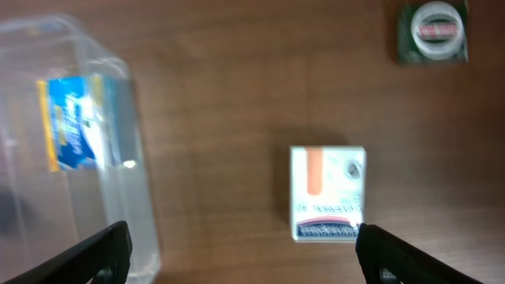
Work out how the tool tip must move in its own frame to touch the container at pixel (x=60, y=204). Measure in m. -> 0.259 metres left, 0.150 metres down and 0.203 metres forward.
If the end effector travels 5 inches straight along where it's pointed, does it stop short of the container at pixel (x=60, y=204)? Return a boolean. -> True
